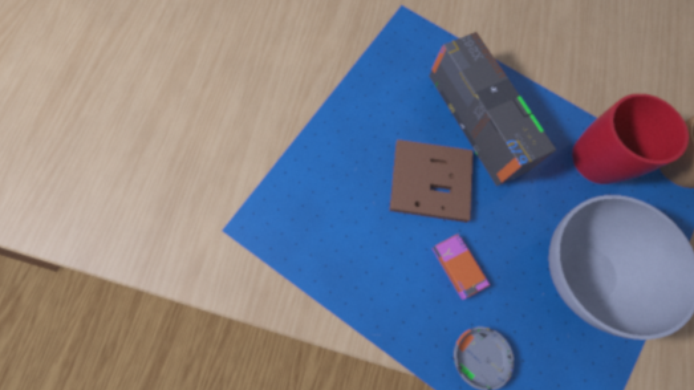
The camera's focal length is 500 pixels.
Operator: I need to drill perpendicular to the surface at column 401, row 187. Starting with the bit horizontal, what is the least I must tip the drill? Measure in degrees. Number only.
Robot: 89
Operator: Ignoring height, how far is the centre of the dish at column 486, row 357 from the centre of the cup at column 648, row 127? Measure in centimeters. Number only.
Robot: 24.5
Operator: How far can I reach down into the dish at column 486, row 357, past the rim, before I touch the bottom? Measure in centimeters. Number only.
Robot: 1.0
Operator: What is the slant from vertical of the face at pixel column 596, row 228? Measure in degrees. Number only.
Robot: 39
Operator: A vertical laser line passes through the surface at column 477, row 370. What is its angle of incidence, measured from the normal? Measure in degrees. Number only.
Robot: 0
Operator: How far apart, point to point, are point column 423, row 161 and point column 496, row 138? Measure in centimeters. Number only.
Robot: 7.4
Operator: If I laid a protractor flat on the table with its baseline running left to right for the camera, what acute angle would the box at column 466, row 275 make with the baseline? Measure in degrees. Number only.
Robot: 62
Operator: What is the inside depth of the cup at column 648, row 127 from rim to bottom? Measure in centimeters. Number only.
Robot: 7.8
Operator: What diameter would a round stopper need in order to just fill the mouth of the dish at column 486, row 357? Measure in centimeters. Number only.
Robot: 4.8
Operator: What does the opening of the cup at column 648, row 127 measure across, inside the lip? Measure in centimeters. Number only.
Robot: 6.4
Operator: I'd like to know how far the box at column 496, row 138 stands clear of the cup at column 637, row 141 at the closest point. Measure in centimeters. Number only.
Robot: 4.4
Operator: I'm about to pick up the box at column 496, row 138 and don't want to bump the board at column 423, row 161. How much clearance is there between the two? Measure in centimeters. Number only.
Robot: 0.6
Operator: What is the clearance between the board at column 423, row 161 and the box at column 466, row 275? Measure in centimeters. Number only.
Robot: 1.5
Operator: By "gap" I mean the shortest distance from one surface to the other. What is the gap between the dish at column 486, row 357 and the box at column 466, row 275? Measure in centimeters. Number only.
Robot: 2.6
